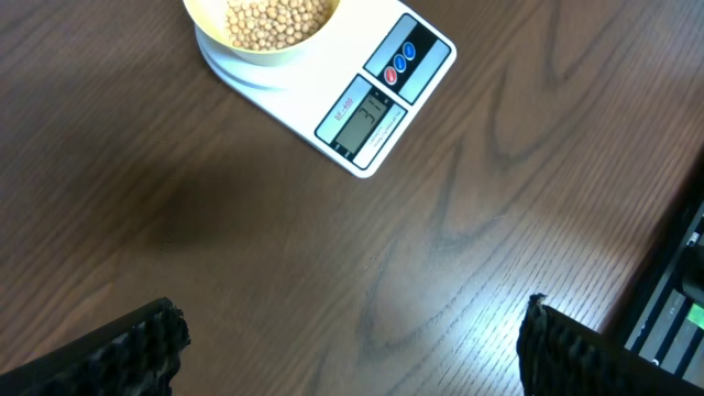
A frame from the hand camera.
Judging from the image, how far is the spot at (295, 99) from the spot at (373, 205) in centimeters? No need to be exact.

11 centimetres

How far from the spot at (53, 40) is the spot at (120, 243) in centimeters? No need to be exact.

20 centimetres

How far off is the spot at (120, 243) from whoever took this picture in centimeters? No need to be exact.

31 centimetres

